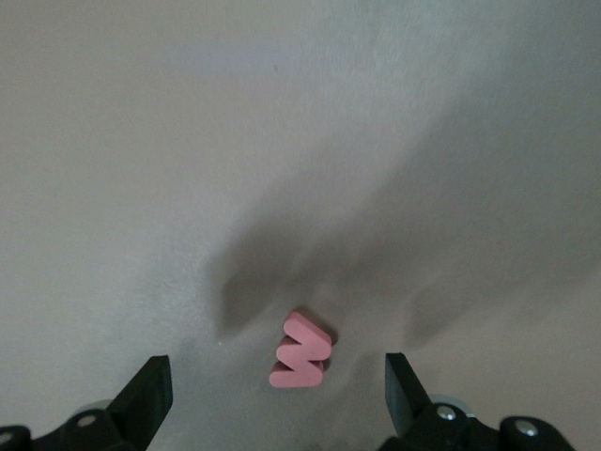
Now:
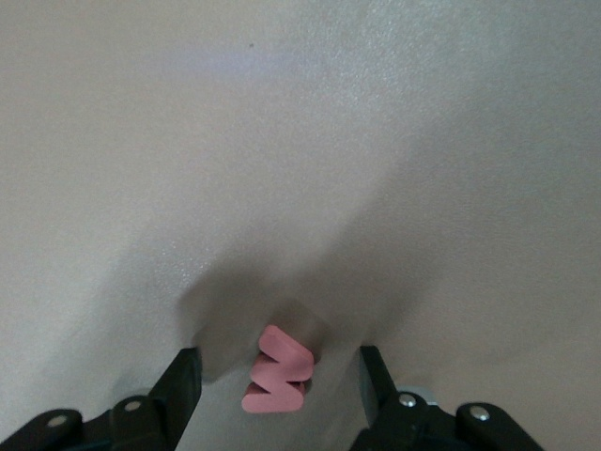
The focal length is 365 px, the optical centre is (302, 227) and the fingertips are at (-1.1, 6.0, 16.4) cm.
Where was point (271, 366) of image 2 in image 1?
[294, 347]
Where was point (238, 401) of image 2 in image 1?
[265, 377]
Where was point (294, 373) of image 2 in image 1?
[314, 353]
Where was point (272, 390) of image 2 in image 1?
[296, 368]
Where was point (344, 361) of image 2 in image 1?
[360, 343]
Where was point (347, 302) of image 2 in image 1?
[362, 291]
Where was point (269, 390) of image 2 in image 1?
[293, 368]
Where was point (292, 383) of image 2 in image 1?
[313, 362]
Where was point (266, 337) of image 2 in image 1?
[289, 322]
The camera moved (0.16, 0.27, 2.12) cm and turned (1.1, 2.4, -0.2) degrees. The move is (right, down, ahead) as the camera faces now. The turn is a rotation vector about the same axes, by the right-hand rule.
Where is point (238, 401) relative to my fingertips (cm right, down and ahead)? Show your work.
In image 1: (265, 377)
Lens distortion: small
Without the rotation = (265, 377) rotated by (-1.1, -2.4, 0.2) degrees = (249, 386)
Shift in y = 386 - 401 = -15 px
Pixels from centre = 386 - 227 = 159 px
Depth = (focal length * move down - pixels from centre * move ahead) / shift = (365 * 0.27 - 159 * 2.12) / (-15) = (98.55 - 337.08) / (-15) = -238.53 / (-15) = 15.9 cm
Right of the camera = (x - centre x) * depth / focal length = (238 - 302) * 15.9 / 365 = -2.8 cm
Down from the camera = (y - centre y) * depth / focal length = (401 - 227) * 15.9 / 365 = 7.6 cm
From the fingertips = (right, down, depth) - fingertips = (-2.8, 7.6, 15.9) - (-1.1, 6.0, 16.4) = (-1.7, 1.6, -0.5) cm
Would the fingertips close on that exact spot? maybe
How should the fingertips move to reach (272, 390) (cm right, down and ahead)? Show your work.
In image 1: (296, 368)
Lens distortion: small
Without the rotation = (296, 368) rotated by (-1.1, -2.4, 0.2) degrees = (280, 376)
Shift in y = 376 - 390 = -14 px
Pixels from centre = 376 - 227 = 149 px
Depth = (focal length * move down - pixels from centre * move ahead) / shift = (365 * 0.27 - 149 * 2.12) / (-14) = (98.55 - 315.88) / (-14) = -217.33 / (-14) = 15.5 cm
Right of the camera = (x - centre x) * depth / focal length = (272 - 302) * 15.5 / 365 = -1.3 cm
Down from the camera = (y - centre y) * depth / focal length = (390 - 227) * 15.5 / 365 = 6.9 cm
From the fingertips = (right, down, depth) - fingertips = (-1.3, 6.9, 15.5) - (-1.1, 6.0, 16.4) = (-0.2, 0.9, -0.9) cm
Would the fingertips close on that exact spot? yes
